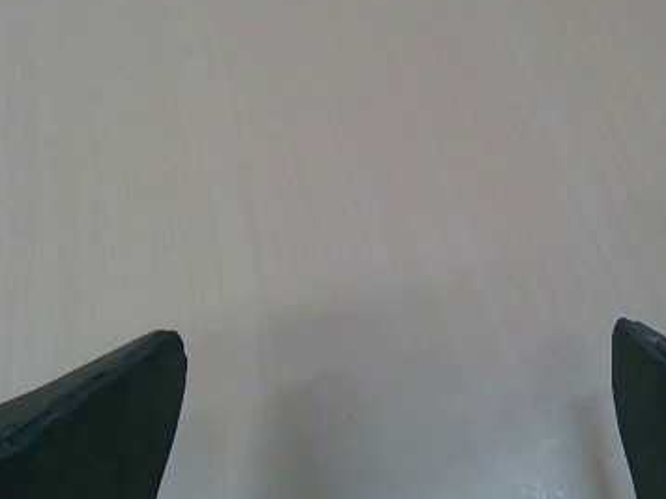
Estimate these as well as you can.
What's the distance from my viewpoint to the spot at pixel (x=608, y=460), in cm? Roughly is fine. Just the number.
17

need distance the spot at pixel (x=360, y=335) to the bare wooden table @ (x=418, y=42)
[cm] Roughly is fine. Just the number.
10

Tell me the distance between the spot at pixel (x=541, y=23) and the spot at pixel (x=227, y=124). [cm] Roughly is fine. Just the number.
11

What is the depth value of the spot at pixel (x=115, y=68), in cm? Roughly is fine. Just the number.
25

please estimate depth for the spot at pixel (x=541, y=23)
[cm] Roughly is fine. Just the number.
23

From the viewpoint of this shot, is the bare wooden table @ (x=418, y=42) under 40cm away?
yes

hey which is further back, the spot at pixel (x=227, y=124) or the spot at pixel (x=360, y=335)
spot at pixel (x=227, y=124)

